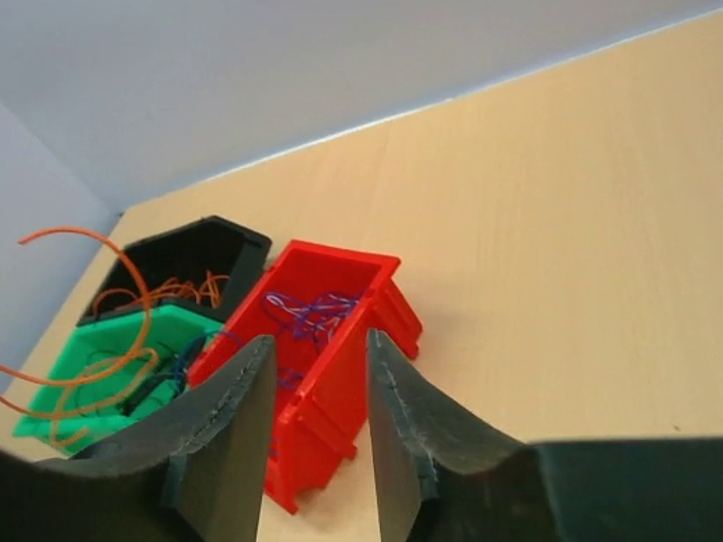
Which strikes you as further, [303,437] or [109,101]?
[109,101]

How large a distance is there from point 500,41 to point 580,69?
0.091m

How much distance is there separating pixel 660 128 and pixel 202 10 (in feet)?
1.671

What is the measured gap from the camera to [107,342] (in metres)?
0.539

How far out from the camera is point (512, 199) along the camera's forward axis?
1.617 feet

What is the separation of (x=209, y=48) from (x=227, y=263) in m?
0.284

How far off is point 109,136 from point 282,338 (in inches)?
21.87

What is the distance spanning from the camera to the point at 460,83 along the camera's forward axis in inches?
25.74

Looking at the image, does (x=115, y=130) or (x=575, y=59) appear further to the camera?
(x=115, y=130)

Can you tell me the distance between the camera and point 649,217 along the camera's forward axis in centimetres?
41.0

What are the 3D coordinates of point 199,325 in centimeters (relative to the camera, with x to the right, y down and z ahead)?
(-14.6, 4.9, 49.1)

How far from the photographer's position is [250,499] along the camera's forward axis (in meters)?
0.110

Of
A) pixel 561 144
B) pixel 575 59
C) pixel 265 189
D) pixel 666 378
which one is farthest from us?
pixel 265 189

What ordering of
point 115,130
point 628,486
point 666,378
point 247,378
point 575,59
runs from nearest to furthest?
point 628,486, point 247,378, point 666,378, point 575,59, point 115,130

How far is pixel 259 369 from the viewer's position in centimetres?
12.0

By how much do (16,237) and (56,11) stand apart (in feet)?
1.080

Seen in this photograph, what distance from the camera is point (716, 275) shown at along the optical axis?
356 millimetres

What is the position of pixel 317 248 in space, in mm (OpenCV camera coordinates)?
(-36, -18, 443)

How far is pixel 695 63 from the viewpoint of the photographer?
500 mm

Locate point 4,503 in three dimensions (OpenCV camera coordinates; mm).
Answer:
(-25, 16, 37)

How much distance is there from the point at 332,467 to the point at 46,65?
27.56 inches

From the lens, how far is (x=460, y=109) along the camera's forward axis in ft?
2.088

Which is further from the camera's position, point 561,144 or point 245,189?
point 245,189
